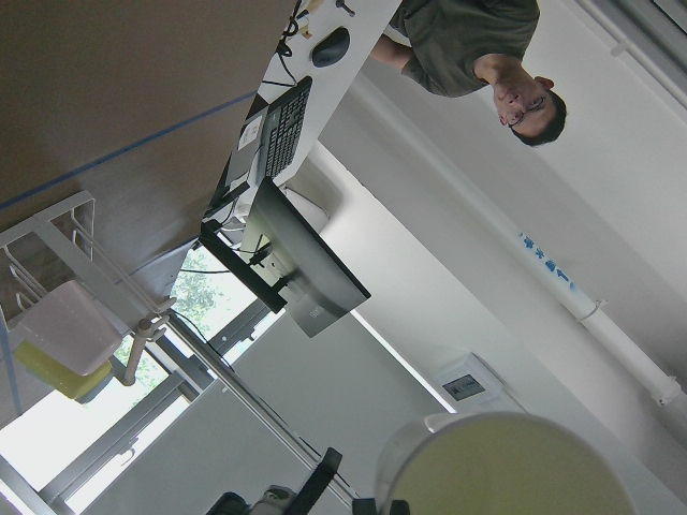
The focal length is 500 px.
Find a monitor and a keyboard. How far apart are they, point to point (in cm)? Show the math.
Monitor: at (287, 263), depth ~ 113.7 cm
Keyboard: at (282, 126), depth ~ 120.8 cm
Difference across the image ~ 33.3 cm
Depth difference = 120.8 - 113.7 = 7.1 cm
Straight-line distance = sqrt(difference across the image**2 + depth difference**2) = sqrt(33.3**2 + 7.1**2) = 34.0 cm
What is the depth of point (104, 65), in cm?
44.1
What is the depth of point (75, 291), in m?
0.522
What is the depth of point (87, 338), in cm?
51.1
